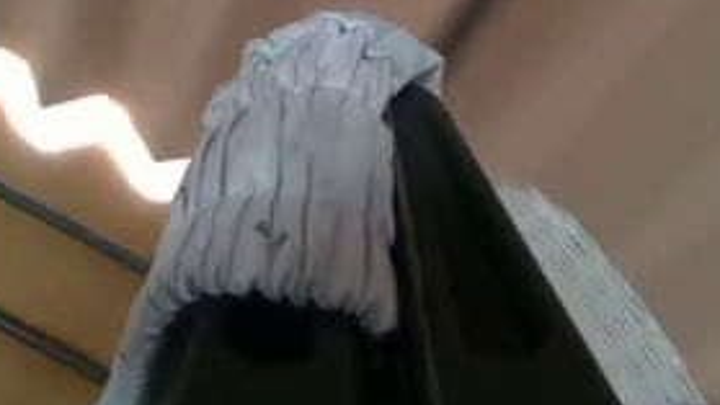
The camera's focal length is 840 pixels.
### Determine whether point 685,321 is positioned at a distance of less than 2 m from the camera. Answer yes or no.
yes

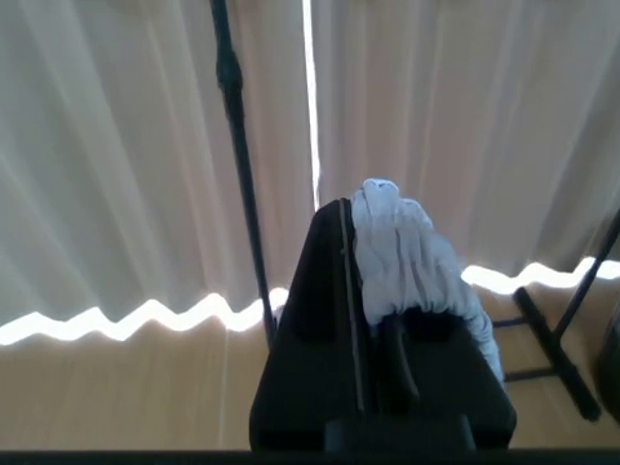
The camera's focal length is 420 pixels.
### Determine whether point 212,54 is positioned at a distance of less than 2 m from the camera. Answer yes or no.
yes

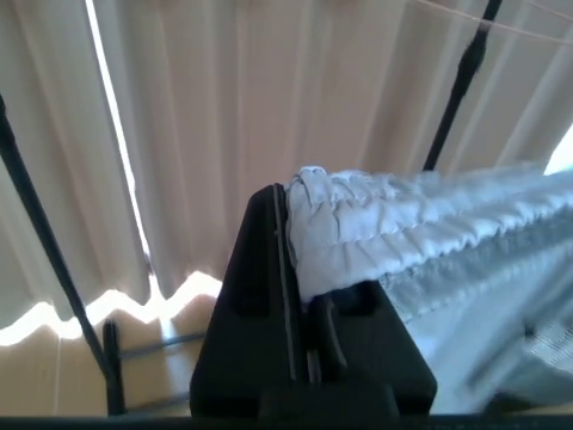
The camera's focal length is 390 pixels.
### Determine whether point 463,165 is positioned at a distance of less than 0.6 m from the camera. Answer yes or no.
no

